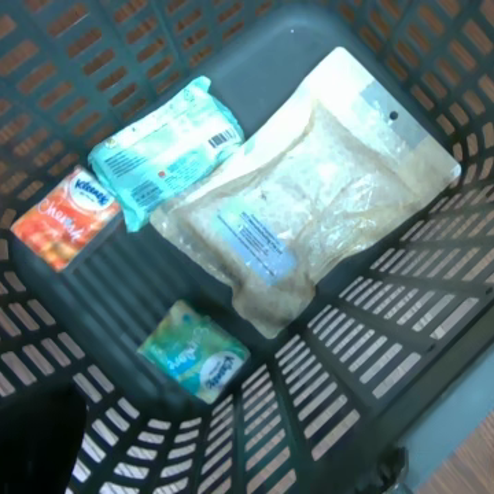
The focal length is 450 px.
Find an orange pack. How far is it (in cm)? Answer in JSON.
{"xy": [70, 214], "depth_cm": 34.8}
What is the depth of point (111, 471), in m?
0.27
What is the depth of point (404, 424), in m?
0.16
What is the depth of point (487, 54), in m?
0.30
